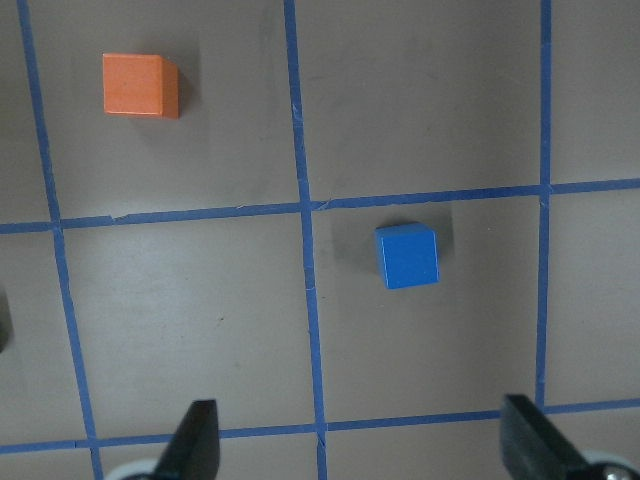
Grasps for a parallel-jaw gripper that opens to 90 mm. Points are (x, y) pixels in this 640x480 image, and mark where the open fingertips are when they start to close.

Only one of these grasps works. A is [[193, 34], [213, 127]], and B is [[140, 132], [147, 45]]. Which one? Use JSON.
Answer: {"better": "B", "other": "misses"}

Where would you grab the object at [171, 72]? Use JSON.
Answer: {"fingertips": [[96, 88], [194, 90]]}

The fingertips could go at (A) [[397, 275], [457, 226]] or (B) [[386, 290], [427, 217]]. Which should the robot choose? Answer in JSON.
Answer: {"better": "B", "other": "finger_hits_object"}

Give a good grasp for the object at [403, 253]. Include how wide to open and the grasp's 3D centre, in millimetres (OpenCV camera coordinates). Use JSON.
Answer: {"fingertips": [[366, 257], [440, 249]], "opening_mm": 71, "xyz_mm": [78, 13, 442]}

